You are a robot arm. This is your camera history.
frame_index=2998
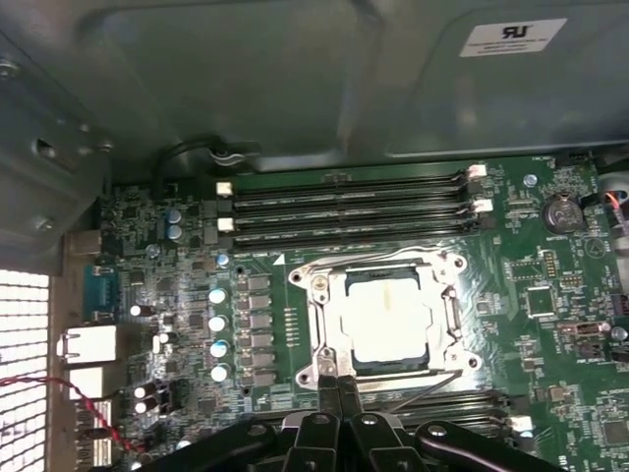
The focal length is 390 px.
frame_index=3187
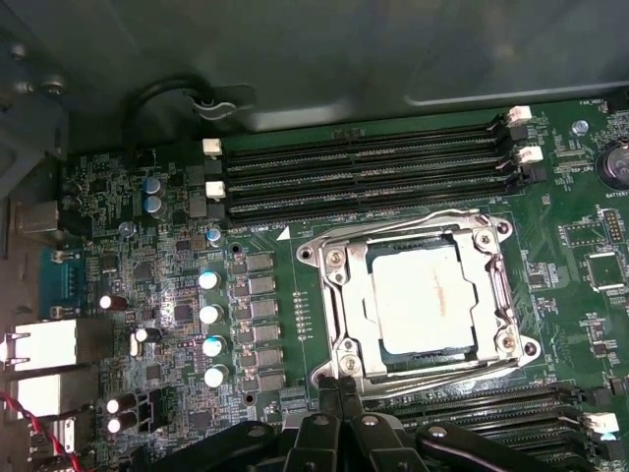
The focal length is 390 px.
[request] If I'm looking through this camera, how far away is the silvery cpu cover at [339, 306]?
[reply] approx. 17.1 cm
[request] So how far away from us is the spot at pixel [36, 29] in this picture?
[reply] approx. 11.7 cm
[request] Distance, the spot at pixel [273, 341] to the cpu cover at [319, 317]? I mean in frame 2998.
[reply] approx. 2.9 cm
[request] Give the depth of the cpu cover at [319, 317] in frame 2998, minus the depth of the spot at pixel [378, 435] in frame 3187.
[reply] 11.5 cm
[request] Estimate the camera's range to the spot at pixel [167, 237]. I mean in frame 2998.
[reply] approx. 22.5 cm
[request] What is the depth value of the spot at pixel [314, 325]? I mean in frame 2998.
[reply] approx. 21.5 cm
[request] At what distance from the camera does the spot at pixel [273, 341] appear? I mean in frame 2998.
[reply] approx. 21.6 cm
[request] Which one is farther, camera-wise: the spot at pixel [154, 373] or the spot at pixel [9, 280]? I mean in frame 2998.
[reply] the spot at pixel [154, 373]
